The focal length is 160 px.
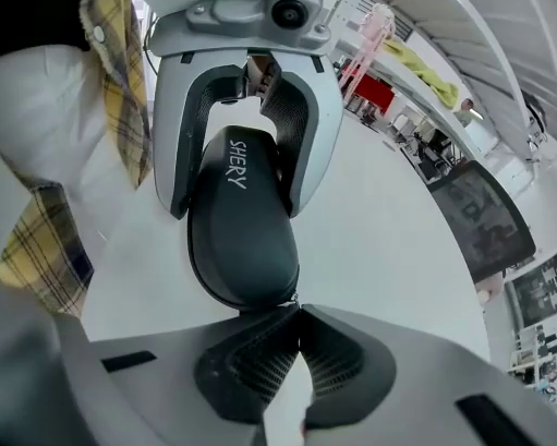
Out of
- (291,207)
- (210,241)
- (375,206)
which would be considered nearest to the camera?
(210,241)

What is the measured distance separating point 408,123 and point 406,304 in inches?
194.00

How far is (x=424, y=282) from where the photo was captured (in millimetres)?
186

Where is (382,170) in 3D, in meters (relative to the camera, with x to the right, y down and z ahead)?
(0.243, -0.127, 0.335)

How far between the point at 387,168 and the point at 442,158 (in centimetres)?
117.7

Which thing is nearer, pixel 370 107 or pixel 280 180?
pixel 280 180

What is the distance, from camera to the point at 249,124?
275mm

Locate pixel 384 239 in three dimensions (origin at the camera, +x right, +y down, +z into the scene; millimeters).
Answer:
(154, 24, 210)

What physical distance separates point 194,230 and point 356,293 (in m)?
0.164

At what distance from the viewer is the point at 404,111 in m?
2.934

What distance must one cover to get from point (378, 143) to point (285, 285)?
1.856 feet

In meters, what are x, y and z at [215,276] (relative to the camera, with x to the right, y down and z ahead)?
(-0.040, 0.033, 0.098)

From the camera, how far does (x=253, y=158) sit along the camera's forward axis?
0.412 feet

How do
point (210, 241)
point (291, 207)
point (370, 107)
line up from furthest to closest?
point (370, 107) > point (291, 207) > point (210, 241)

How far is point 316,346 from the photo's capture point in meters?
0.069

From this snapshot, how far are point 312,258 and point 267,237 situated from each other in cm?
7.9

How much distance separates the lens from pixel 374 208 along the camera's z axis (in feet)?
0.796

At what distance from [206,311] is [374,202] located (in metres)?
0.281

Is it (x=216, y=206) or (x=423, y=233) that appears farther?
(x=423, y=233)

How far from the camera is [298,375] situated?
0.336 ft

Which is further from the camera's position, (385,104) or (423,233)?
(385,104)

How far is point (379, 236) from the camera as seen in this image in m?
0.211

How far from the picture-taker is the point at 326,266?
0.164m
